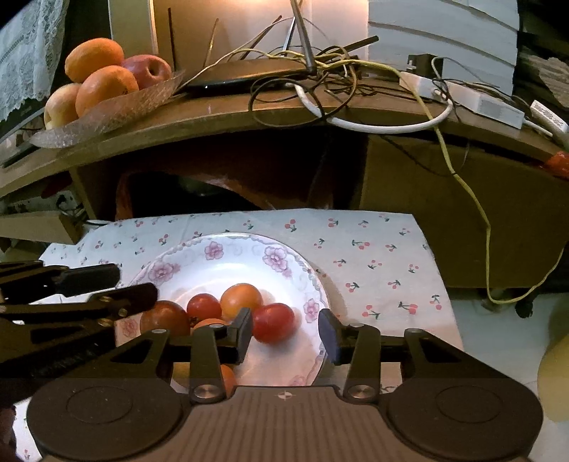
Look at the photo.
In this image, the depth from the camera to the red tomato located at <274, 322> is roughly 18.2 cm.
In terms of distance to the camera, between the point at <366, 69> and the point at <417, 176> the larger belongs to the point at <366, 69>.
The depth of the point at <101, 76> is 18.7 cm.
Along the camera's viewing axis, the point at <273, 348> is 19.0 cm out.
